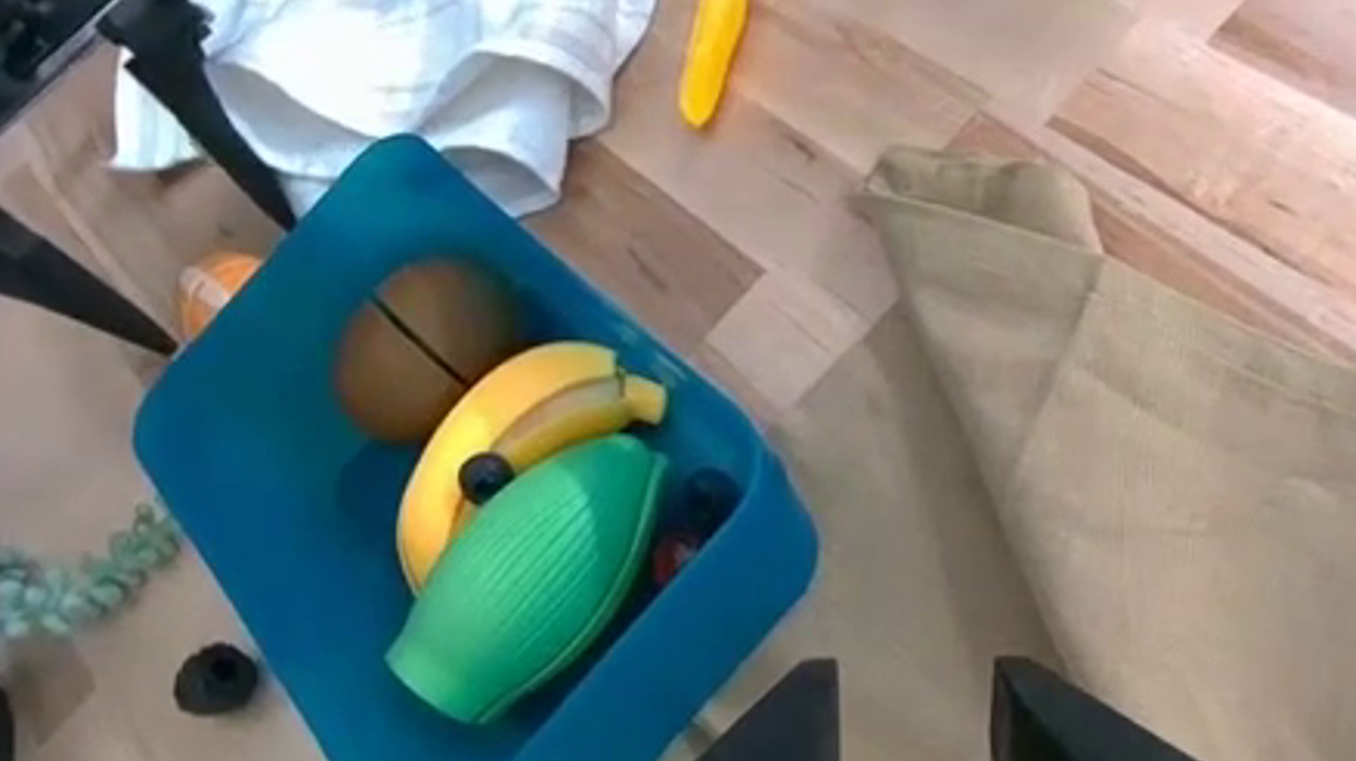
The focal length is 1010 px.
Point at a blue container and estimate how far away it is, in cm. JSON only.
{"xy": [277, 484], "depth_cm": 32.5}
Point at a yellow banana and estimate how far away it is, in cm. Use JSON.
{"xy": [552, 400], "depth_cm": 29.4}
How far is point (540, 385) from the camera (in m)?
0.294
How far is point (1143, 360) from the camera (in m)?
0.262
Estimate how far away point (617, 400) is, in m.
0.298
